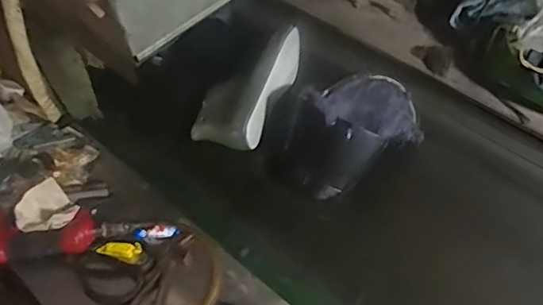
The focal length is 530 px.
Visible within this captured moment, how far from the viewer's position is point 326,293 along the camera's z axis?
73.6cm

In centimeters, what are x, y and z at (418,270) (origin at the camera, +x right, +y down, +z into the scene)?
(20.5, 16.4, 73.0)

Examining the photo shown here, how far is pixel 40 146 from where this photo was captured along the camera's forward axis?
989 mm

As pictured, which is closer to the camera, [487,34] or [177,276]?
[177,276]

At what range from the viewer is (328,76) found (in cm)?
107.6

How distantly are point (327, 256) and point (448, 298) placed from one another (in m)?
0.17

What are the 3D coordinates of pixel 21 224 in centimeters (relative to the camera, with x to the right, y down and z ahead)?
(-37.7, 10.9, 79.3)

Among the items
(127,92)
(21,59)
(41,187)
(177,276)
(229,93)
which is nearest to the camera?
(21,59)

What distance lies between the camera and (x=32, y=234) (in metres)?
0.82

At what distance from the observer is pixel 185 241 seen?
0.77 m

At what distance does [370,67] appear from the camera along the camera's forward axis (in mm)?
1054

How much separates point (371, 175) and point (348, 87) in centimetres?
25.6

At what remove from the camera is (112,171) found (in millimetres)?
950

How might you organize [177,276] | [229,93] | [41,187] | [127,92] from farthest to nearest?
[127,92], [229,93], [41,187], [177,276]

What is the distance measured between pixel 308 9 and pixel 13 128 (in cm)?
64.8

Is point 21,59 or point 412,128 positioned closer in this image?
point 21,59

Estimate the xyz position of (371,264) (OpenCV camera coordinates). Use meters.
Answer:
(0.141, 0.158, 0.744)

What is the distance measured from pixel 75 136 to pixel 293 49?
45.5 cm

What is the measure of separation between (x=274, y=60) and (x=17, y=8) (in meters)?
0.51

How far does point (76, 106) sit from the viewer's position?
39.85 inches

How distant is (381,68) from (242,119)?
32.8 centimetres

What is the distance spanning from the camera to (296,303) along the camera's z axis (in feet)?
2.41

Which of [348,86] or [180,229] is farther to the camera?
[348,86]
